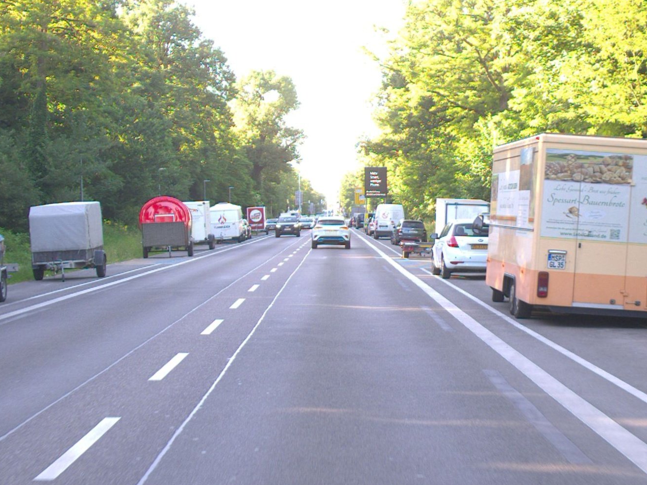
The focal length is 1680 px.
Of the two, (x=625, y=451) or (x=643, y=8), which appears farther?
(x=643, y=8)

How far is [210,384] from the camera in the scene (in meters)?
15.0

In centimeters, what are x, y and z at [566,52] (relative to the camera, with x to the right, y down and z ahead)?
(902, -700, 6208)

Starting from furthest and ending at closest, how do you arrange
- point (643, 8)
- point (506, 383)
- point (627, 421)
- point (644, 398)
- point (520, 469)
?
point (643, 8), point (506, 383), point (644, 398), point (627, 421), point (520, 469)

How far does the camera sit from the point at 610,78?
61420 mm

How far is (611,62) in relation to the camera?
60.0m

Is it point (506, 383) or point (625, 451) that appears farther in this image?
point (506, 383)

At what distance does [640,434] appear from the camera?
39.0 feet

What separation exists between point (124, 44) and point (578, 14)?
23.2 metres

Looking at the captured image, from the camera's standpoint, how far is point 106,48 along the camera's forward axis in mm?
74878

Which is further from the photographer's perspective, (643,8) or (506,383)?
(643,8)

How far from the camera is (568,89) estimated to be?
6150 cm

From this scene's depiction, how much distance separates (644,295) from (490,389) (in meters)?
9.45

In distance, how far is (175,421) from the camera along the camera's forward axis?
1242cm

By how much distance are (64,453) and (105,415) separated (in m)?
1.90

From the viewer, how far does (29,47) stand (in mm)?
73807

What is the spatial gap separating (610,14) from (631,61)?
331 cm

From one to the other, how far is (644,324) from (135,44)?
54282 mm

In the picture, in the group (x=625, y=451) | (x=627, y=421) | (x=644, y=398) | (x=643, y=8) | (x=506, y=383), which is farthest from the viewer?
(x=643, y=8)

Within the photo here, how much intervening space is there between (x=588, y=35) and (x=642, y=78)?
3.48 meters

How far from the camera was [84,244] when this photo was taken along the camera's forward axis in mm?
44058

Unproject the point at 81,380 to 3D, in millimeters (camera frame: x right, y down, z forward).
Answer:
(-2228, 1267, 15500)

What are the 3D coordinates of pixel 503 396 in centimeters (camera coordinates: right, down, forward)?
(152, 129, 1419)
